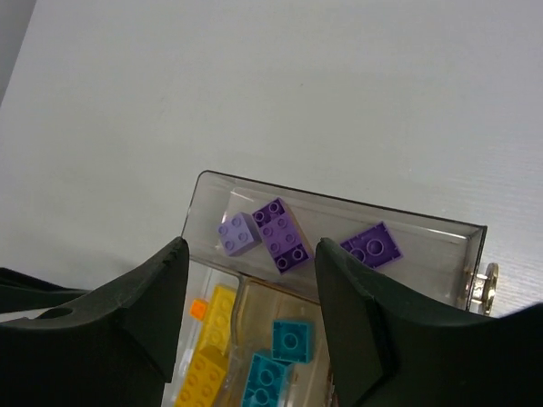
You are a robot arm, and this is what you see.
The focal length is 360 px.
If the items were listed from top to bottom as they appear in the image, would the purple block at pixel <238, 233> come before the yellow brick at pixel <208, 368>? yes
Reading the photo row by row from the top, which of the purple block at pixel <238, 233> or the yellow brick at pixel <208, 368> would you reach first? the purple block
